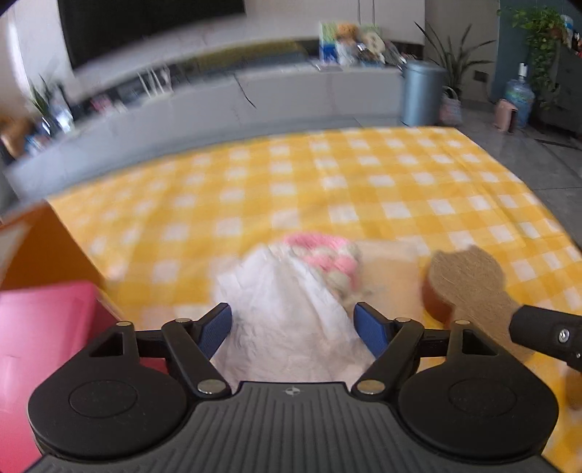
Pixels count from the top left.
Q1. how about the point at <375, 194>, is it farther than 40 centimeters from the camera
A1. No

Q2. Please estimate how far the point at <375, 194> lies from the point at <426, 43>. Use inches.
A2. 70.1 inches

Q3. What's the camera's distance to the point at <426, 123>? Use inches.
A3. 49.7 inches

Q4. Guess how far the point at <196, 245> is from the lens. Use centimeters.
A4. 26.0 centimeters

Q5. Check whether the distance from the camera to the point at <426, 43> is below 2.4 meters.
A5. Yes

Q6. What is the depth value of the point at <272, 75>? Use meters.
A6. 1.222 meters

